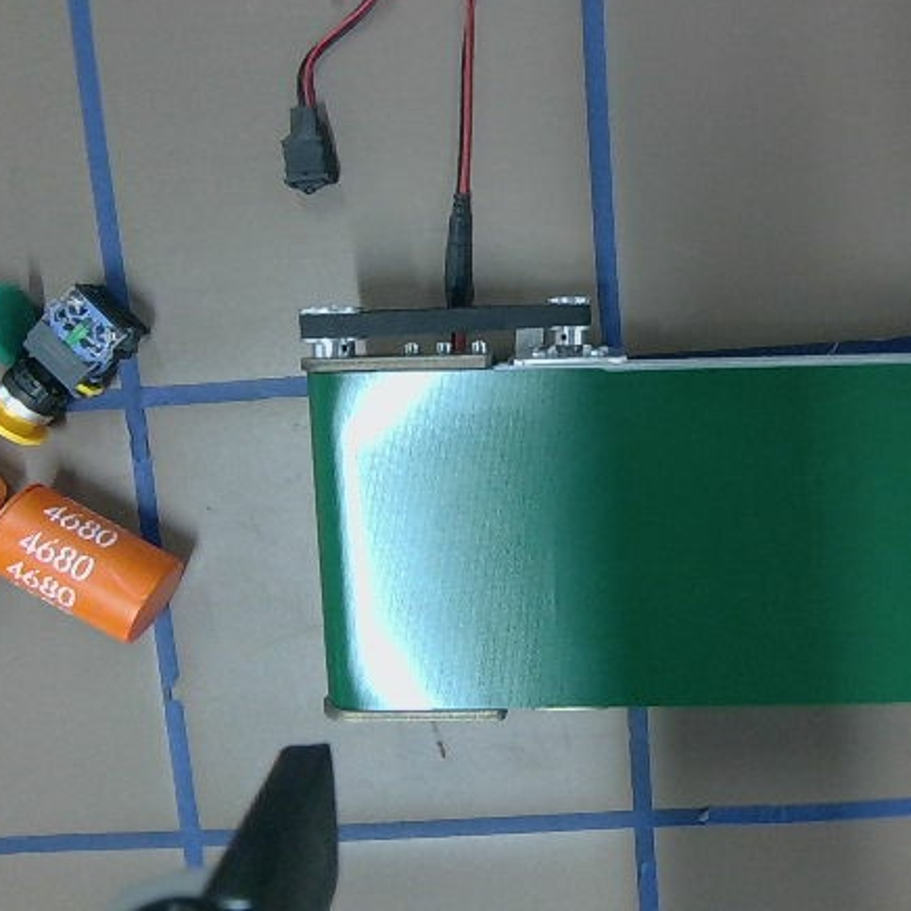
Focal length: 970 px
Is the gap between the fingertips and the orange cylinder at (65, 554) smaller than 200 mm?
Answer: no
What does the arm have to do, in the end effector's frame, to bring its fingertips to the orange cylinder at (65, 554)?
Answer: 242 mm left, 43 mm down and 292 mm forward
